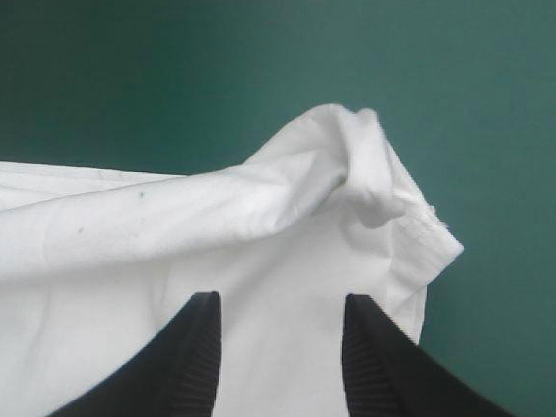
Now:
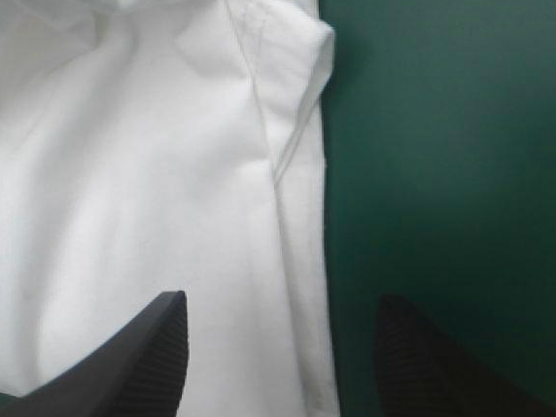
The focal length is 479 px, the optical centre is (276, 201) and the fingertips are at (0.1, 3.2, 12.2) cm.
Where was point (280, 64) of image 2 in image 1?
[424, 258]
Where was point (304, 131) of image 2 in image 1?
[414, 297]
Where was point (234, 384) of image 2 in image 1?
out of view
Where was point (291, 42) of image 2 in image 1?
[438, 249]
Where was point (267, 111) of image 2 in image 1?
[394, 279]
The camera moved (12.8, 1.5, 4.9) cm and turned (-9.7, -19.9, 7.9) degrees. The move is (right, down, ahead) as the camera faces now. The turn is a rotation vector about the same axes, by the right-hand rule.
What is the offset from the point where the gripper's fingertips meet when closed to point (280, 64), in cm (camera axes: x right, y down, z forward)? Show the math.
Match in image 1: (424, 258)
Lens distortion: small
With the camera's turn undone = (424, 258) rotated by (9.7, 19.9, -7.9) degrees = (639, 141)
Parallax in x = 639 - 280 = 359 px
Pixels from centre = 639 - 276 = 363 px
Depth = (focal length × move right - pixels from centre × move ahead) / parallax = (479 × 12.8 - 363 × 4.9) / 359 = (6131.2 - 1778.7) / 359 = 4352.5 / 359 = 12.1 cm
Right of the camera = (x - centre x) × depth / focal length = (280 - 276) × 12.1 / 479 = 0.1 cm
Down from the camera = (y - centre y) × depth / focal length = (64 - 201) × 12.1 / 479 = -3.5 cm
From the fingertips = (right, down, depth) - fingertips = (0.1, -3.5, 12.1) - (0.1, 3.2, 12.2) = (0.0, -6.7, -0.1) cm
Would closing now pinch that exact spot? no
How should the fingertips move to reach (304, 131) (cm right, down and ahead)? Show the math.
Match in image 1: (414, 297)
Lens distortion: small
With the camera's turn undone = (414, 297) rotated by (9.7, 19.9, -7.9) degrees = (628, 188)
Parallax in x = 628 - 304 = 324 px
Pixels from centre = 628 - 276 = 352 px
Depth = (focal length × move right - pixels from centre × move ahead) / parallax = (479 × 12.8 - 352 × 4.9) / 324 = (6131.2 - 1724.8) / 324 = 4406.4 / 324 = 13.6 cm
Right of the camera = (x - centre x) × depth / focal length = (304 - 276) × 13.6 / 479 = 0.8 cm
Down from the camera = (y - centre y) × depth / focal length = (131 - 201) × 13.6 / 479 = -2.0 cm
From the fingertips = (right, down, depth) - fingertips = (0.8, -2.0, 13.6) - (0.1, 3.2, 12.2) = (0.7, -5.2, 1.4) cm
Would closing now pinch that exact spot? no
